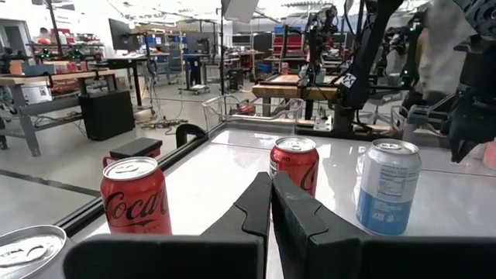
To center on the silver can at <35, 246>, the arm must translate left.
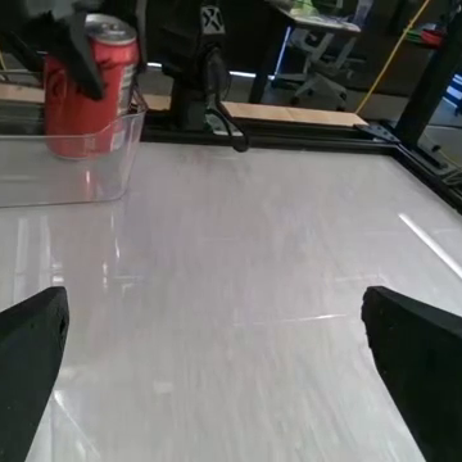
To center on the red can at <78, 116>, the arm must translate left.
